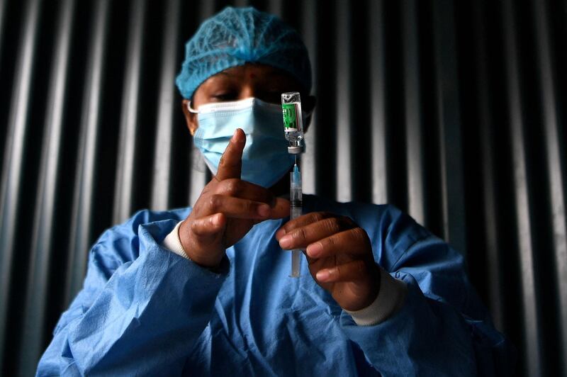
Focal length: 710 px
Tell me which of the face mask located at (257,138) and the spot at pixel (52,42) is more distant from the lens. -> The spot at pixel (52,42)
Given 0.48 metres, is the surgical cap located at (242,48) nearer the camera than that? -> Nope
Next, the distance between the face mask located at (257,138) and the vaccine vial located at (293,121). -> About 0.17 metres
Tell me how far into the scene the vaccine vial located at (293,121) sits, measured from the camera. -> About 0.73 metres
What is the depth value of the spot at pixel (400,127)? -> About 1.22 metres
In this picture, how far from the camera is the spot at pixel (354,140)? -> About 1.22 metres
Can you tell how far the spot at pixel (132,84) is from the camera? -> About 1.26 metres
